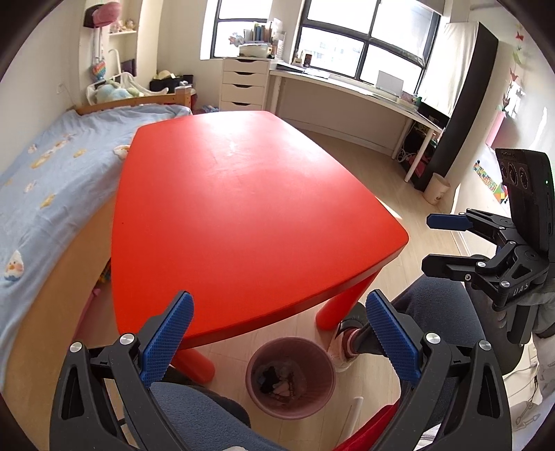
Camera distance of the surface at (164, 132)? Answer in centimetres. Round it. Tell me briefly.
It's roughly 53 cm from the lens.
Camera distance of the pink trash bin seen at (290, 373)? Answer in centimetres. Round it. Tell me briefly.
It's roughly 56 cm from the lens.
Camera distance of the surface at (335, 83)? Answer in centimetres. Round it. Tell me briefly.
It's roughly 121 cm from the lens.
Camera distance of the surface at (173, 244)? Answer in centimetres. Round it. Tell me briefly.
It's roughly 28 cm from the lens.
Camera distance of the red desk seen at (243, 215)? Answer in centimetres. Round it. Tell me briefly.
It's roughly 34 cm from the lens.
